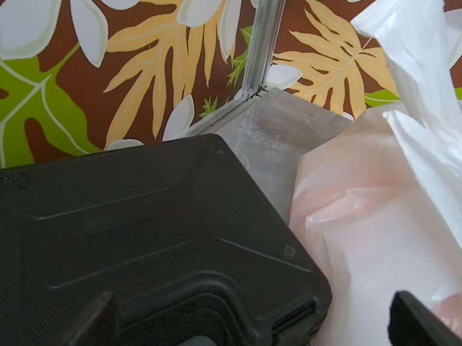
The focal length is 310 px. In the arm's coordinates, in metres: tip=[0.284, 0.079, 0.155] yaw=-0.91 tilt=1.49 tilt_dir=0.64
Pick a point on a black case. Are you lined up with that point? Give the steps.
Black case: pixel (80, 246)
Going straight down, the gripper lands: below the image
Error right in the image ≈ -0.089 m
Error up in the image ≈ 0.076 m
Image right, in the arm's axes = (cos(yaw), sin(yaw)) = (cos(-0.91), sin(-0.91)) = (0.614, -0.790)
Image up, in the arm's axes = (-sin(yaw), cos(yaw)) = (0.790, 0.614)
Move = error right × image right + error up × image up = -0.089 × (0.614, -0.790) + 0.076 × (0.790, 0.614) = (0.005, 0.117) m
Goal = tip + move = (0.284, 0.079) + (0.005, 0.117) = (0.289, 0.196) m
Length of the move = √(0.005² + 0.117²) = 0.117 m
Lined up (within 0.02 m)? 0.117 ≥ 0.02, so no
